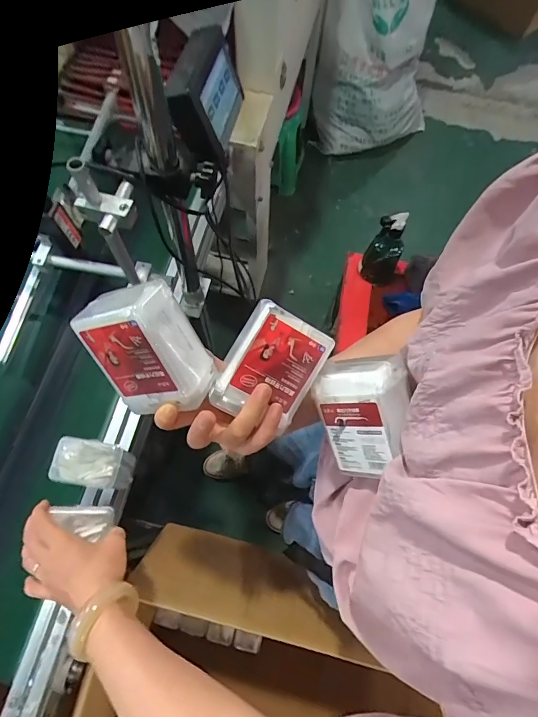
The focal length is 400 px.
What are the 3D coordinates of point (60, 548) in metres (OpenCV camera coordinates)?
(-0.220, 0.200, 0.421)

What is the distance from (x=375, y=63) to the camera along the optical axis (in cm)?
126.4

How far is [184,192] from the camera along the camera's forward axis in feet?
1.523

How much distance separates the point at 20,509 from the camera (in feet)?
2.144

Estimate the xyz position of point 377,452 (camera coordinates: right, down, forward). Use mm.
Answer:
(95, 83, 352)

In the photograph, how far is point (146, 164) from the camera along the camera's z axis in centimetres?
43.9

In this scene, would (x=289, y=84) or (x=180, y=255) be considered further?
(x=289, y=84)

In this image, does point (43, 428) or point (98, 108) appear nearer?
point (43, 428)

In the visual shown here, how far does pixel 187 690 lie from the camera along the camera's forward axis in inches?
12.48

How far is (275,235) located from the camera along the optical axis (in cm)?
145.0

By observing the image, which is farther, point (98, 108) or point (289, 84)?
point (289, 84)

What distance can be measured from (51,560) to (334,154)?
161.7 centimetres

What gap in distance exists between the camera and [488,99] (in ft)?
5.321

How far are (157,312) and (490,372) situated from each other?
0.236 meters

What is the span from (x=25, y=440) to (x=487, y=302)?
0.708 meters

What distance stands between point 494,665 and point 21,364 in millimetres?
718

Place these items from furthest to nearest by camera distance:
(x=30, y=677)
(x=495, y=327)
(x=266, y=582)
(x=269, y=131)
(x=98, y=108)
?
1. (x=269, y=131)
2. (x=98, y=108)
3. (x=266, y=582)
4. (x=30, y=677)
5. (x=495, y=327)

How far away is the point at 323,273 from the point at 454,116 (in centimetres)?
83.7

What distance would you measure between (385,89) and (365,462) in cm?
133.9

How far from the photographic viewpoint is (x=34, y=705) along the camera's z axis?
0.496 m

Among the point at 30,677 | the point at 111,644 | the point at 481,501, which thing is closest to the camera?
the point at 481,501

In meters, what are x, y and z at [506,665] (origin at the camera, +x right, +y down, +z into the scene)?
(0.105, 0.135, 0.176)

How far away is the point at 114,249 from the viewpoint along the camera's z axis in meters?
0.496
